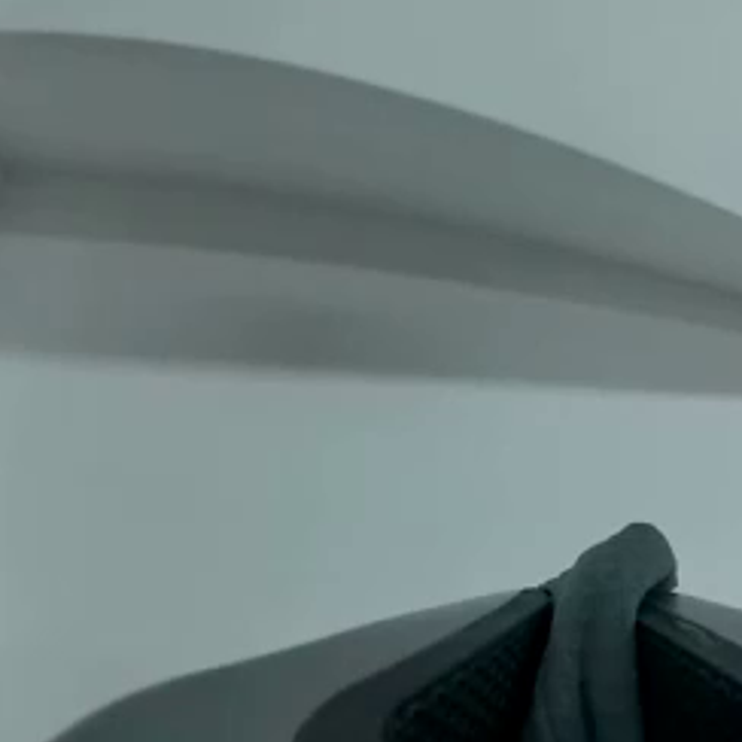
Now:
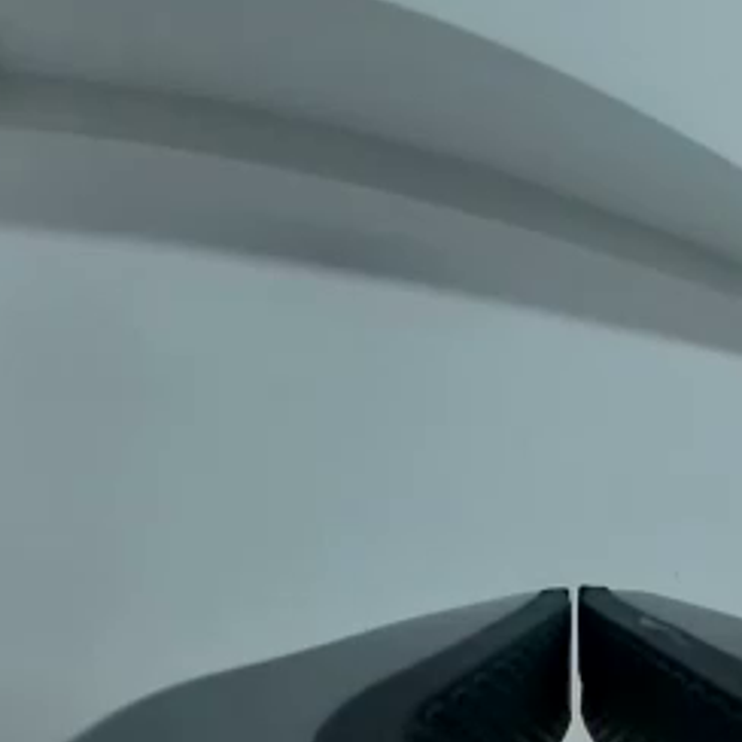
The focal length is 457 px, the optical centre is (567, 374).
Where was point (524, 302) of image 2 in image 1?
[583, 386]
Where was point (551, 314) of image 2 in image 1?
[607, 394]
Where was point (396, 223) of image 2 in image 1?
[458, 320]
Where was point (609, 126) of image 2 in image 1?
[675, 216]
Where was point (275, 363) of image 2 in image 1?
[359, 488]
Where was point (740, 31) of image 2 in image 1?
out of view
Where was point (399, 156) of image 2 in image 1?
[454, 240]
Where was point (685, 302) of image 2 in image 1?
[724, 356]
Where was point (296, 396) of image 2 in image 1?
[383, 517]
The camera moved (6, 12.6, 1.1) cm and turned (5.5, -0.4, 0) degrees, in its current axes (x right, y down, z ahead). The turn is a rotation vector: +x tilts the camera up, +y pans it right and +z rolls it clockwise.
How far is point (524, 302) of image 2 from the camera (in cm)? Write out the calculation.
Match in image 1: (583, 386)
Lens distortion: small
Without the rotation = (583, 386) rotated by (-5.5, 0.4, 0) degrees = (586, 430)
Shift in y = 430 − 302 = 128 px
Pixels from centre = 430 − 374 = 56 px
Depth = (focal length × move down − pixels from centre × move ahead) / shift = (457 × 12.6 − 56 × 1.1) / 128 = (5758.2 − 61.6) / 128 = 5696.6 / 128 = 44.5 cm
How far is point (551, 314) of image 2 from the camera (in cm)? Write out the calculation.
Match in image 1: (607, 394)
Lens distortion: small
Without the rotation = (607, 394) rotated by (-5.5, 0.4, 0) degrees = (611, 438)
Shift in y = 438 − 314 = 124 px
Pixels from centre = 438 − 374 = 64 px
Depth = (focal length × move down − pixels from centre × move ahead) / shift = (457 × 12.6 − 64 × 1.1) / 124 = (5758.2 − 70.4) / 124 = 5687.8 / 124 = 45.9 cm
